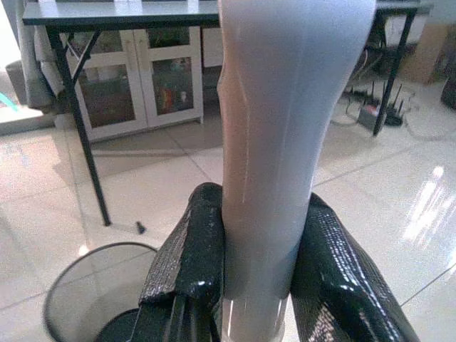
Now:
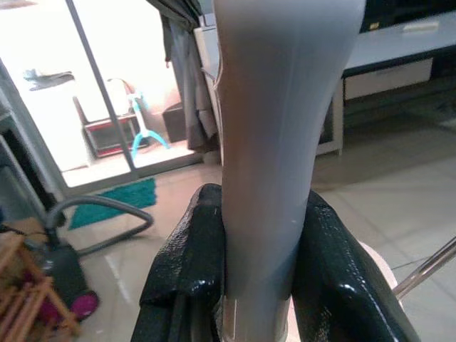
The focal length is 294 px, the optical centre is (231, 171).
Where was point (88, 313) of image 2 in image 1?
out of view
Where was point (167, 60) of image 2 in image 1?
out of view
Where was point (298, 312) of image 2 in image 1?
on the gripper
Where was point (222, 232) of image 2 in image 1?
on the gripper
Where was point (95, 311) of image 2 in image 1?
out of view
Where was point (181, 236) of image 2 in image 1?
on the gripper
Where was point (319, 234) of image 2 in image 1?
on the gripper
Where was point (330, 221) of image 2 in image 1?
on the gripper
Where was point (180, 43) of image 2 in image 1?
out of view
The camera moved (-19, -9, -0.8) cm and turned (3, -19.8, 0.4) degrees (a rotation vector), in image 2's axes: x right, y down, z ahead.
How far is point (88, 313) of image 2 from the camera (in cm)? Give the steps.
Match in image 1: out of view, so can't triangulate
Estimated depth ≈ 97.8 cm
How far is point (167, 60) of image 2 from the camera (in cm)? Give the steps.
Match in image 1: out of view, so can't triangulate
Estimated depth ≈ 150.4 cm
